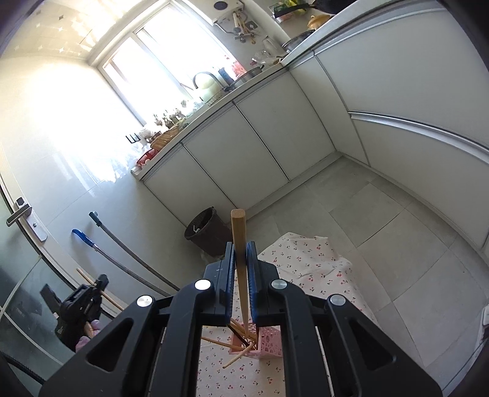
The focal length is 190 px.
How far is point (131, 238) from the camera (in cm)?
85.3
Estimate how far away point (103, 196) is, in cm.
80.8
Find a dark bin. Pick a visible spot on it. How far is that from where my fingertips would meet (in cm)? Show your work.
Where the fingertips would meet: pixel (242, 253), depth ≈ 12.9 cm
Dark bin: pixel (213, 234), depth ≈ 107.6 cm
Ahead = object depth - fingertip depth = 107.6 - 12.9 = 94.7 cm
Right of the fingertips ≈ -16.3 cm
Down from the fingertips ≈ 15.5 cm
Distance = √(ahead² + right² + down²) = √(94.7² + (-16.3)² + 15.5²) = 97.3 cm
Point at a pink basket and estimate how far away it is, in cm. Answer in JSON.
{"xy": [269, 338], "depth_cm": 30.9}
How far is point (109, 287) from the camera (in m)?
0.564
